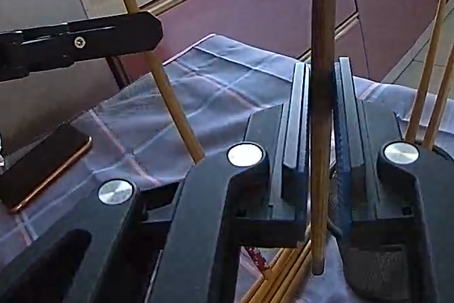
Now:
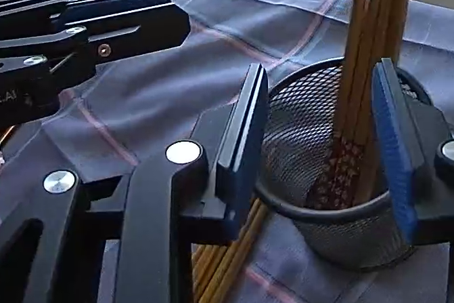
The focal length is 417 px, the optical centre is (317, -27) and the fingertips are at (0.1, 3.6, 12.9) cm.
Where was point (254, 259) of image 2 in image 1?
[303, 295]
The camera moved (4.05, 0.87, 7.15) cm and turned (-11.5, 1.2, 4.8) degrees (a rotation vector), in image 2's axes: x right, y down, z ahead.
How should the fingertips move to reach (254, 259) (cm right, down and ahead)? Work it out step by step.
Match in image 1: (303, 295)
Lens distortion: too large to triangulate
Depth: about 21.3 cm
Right of the camera: about -3.9 cm
Down from the camera: about 17.8 cm
From the fingertips = (right, down, depth) - fingertips = (-3.9, 17.8, 21.3) - (0.1, 3.6, 12.9) = (-4.0, 14.2, 8.4) cm
Between the fingers? no
